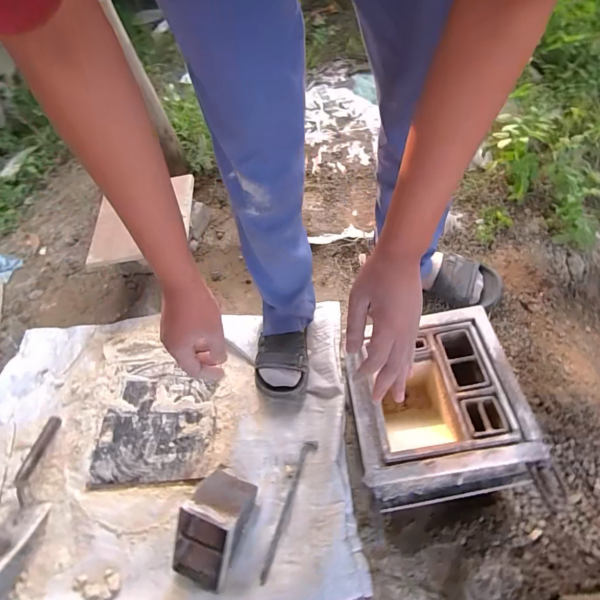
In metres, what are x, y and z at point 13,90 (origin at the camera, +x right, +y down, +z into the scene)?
(-1.125, -0.832, 1.565)

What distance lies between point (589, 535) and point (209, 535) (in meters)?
0.635

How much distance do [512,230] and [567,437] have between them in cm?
48.3

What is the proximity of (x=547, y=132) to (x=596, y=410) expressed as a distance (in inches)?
24.32

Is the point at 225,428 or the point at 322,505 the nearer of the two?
the point at 322,505

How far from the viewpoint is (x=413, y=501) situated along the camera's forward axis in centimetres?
58.1

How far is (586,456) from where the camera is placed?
0.647 meters

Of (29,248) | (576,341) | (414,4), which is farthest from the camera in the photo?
(29,248)

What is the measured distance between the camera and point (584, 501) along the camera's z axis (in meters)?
0.621

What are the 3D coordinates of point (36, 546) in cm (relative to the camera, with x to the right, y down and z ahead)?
(-48.0, 45.2, 75.0)

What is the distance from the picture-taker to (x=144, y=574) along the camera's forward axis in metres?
0.682

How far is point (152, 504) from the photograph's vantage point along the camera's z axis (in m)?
0.746

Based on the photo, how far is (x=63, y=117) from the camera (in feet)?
1.143

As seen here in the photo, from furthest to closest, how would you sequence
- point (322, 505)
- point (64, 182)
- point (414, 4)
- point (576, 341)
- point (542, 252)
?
point (64, 182)
point (542, 252)
point (576, 341)
point (322, 505)
point (414, 4)

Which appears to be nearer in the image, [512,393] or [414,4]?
[414,4]

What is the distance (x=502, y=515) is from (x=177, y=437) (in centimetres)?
61.6

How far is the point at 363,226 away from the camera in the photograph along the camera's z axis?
3.364ft

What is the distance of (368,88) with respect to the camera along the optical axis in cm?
134.8

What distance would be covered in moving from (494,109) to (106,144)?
1.192ft

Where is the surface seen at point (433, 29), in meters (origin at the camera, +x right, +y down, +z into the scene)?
(0.155, -0.311, 0.414)

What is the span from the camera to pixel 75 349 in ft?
3.225

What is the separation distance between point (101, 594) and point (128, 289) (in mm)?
659

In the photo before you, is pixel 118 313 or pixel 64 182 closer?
pixel 118 313
